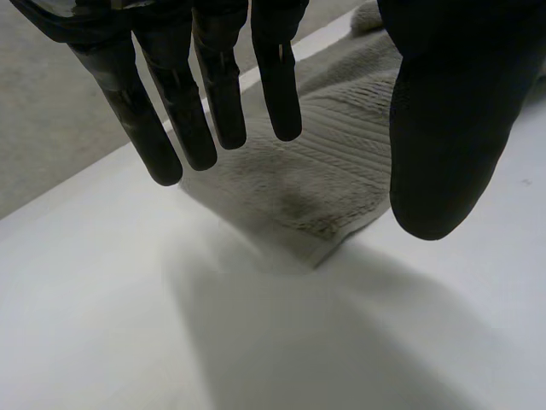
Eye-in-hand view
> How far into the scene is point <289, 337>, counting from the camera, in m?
0.142
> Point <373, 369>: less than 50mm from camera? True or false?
False
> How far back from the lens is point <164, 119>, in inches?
25.0
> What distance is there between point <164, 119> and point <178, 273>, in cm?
50.2
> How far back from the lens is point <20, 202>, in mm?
571
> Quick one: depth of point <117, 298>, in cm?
21.1
